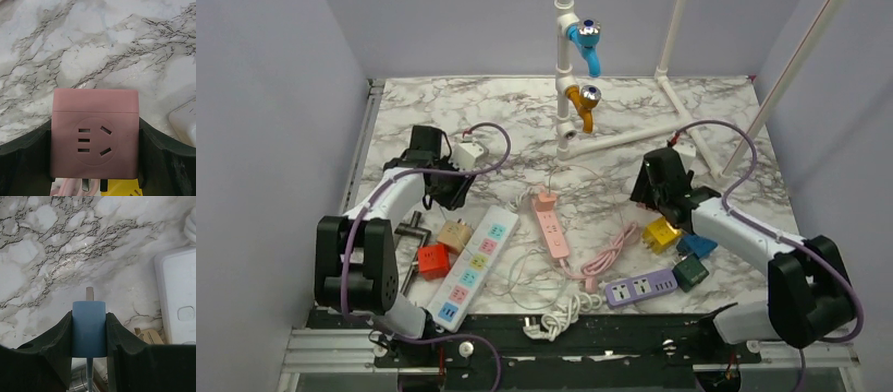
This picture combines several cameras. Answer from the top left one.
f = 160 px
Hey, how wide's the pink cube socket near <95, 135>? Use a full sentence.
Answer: Measured across, the pink cube socket near <95, 135> comes to 0.056 m.
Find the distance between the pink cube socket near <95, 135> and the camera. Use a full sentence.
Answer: The z-distance from the camera to the pink cube socket near <95, 135> is 0.102 m.
